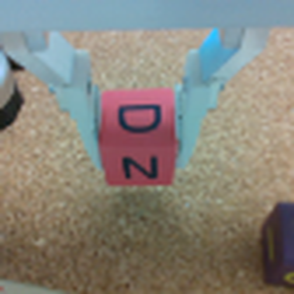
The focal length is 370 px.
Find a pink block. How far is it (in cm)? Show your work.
Location: (138, 141)
Edges: (99, 136), (173, 136)
Size in pixels = 173 − 99 = 74 px
True size ≈ 3.3 cm
Distance = focal length × true size ÷ size in pixels = 370 × 3.3 ÷ 74 = 16.5 cm
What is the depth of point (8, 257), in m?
0.212
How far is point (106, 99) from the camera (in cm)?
17.5
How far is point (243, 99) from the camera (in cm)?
29.0
